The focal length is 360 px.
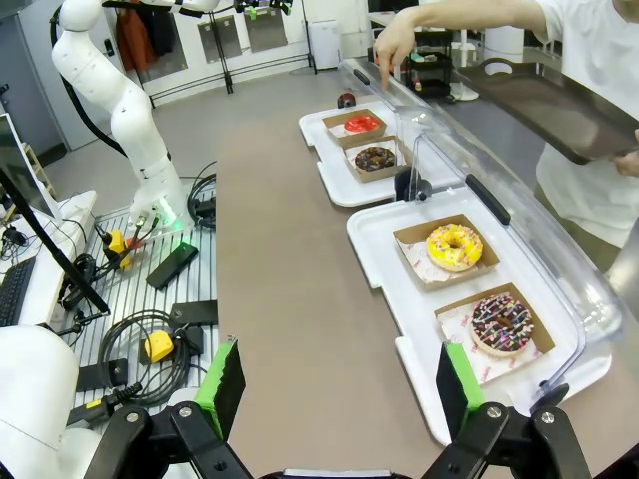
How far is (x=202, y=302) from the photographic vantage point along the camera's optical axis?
30.81 inches

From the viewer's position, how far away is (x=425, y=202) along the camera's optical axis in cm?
69.4

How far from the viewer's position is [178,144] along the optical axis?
3090mm

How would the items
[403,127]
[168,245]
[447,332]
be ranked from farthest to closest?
1. [168,245]
2. [403,127]
3. [447,332]

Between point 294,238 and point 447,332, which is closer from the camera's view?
point 447,332

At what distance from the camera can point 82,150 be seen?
354.1cm

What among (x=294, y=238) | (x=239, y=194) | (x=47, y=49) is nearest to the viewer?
(x=294, y=238)

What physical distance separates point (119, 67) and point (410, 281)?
429.0 cm

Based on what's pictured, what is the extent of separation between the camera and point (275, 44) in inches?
159.81

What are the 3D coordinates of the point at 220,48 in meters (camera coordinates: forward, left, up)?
(3.885, 1.205, 2.332)

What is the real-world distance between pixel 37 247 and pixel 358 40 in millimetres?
4453

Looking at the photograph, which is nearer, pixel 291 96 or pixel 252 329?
pixel 252 329

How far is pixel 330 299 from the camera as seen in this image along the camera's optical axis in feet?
1.909

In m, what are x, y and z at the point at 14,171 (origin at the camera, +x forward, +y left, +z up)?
(0.774, 0.891, 0.205)

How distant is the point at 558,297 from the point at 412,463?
262mm

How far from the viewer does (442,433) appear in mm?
378

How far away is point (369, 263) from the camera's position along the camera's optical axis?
1.955 feet

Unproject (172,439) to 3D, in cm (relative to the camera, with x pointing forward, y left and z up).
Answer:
(8.6, 4.2, -5.7)

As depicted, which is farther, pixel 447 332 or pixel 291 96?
pixel 291 96

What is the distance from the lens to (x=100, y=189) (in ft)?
8.919

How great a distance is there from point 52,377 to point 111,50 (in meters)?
4.240

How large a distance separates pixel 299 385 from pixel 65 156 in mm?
4506

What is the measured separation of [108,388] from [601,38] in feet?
3.903
